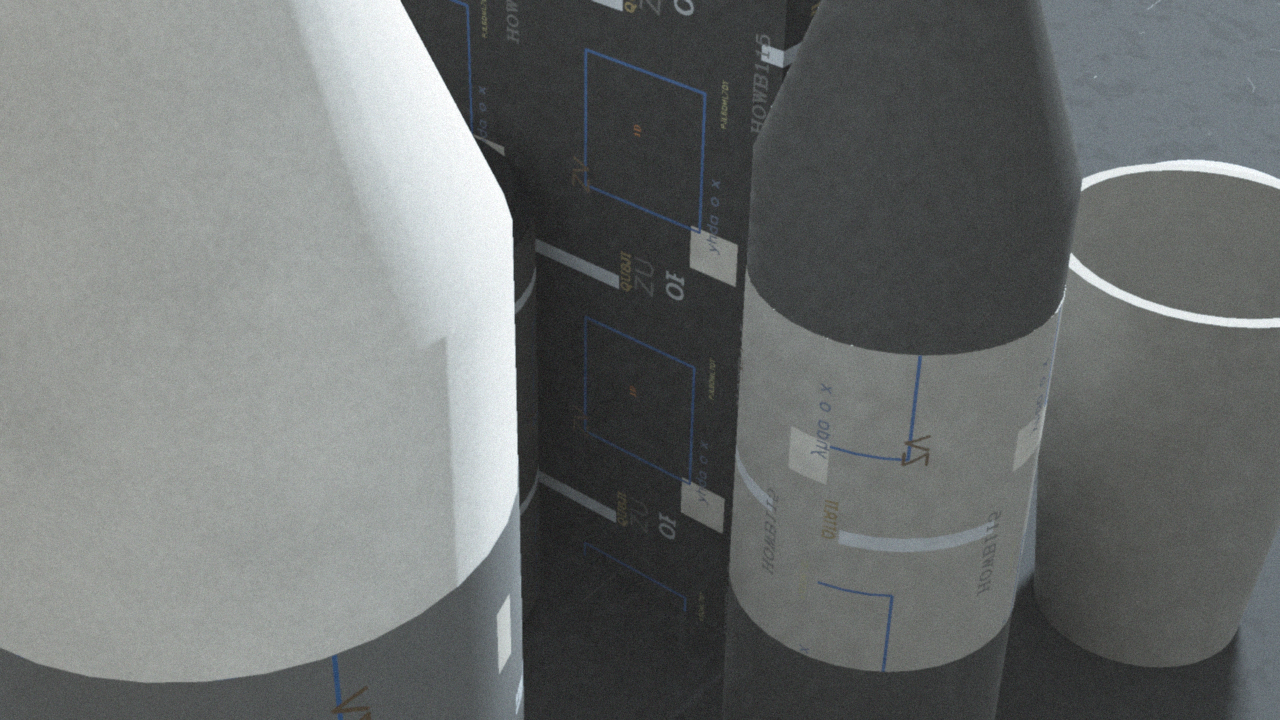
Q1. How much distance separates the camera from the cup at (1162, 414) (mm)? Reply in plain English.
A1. It's roughly 394 mm from the lens.

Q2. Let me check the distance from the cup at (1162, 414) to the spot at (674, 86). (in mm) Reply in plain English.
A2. 121 mm or so.

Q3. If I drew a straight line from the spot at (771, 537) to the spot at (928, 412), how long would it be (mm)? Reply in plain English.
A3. Estimated: 47 mm.

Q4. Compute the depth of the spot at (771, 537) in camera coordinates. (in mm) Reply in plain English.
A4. It's roughly 374 mm from the lens.

